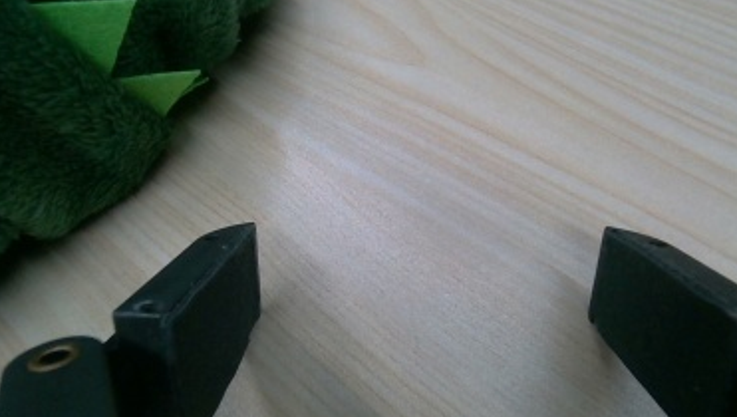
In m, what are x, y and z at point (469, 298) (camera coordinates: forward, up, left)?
(0.103, -0.022, -0.025)

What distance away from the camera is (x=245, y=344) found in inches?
3.78

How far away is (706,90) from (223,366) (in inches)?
6.35

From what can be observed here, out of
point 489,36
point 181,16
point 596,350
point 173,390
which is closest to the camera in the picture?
point 173,390

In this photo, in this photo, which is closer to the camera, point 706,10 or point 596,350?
point 596,350

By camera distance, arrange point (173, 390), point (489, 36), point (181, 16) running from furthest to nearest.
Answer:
point (489, 36) > point (181, 16) > point (173, 390)

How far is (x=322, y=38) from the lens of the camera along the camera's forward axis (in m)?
0.151

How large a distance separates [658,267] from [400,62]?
4.02 inches

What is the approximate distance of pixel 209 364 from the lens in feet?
0.224

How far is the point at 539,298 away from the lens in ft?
0.337

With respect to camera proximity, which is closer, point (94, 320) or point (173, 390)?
point (173, 390)

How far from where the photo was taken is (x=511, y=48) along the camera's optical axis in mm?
147

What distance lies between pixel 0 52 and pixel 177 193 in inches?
1.82

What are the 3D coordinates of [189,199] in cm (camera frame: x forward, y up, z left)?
(11.9, 0.2, 4.9)

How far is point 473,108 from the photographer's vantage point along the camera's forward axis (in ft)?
0.438

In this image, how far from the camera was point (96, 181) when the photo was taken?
112mm

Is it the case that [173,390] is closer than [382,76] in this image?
Yes

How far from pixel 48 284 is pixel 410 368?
9.0cm

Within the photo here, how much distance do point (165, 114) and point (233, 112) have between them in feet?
0.062

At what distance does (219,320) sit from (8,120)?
0.223 feet

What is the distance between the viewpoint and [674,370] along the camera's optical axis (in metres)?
0.066

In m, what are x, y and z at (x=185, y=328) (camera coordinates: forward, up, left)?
(0.061, -0.017, 0.026)

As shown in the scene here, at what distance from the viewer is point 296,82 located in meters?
0.140
